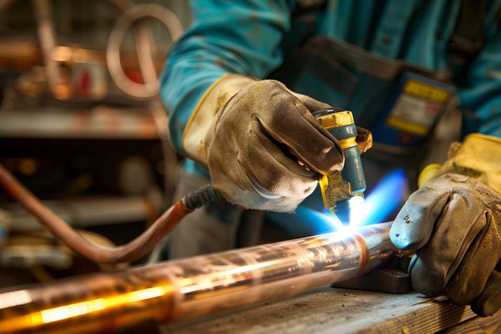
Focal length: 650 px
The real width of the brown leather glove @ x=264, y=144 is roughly 5.3 inches.
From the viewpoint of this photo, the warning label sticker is 43.8 inches away.
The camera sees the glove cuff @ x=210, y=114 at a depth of 31.5 inches.
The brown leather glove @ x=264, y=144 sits 27.3 inches from the camera.
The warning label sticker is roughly 3.2 inches across.
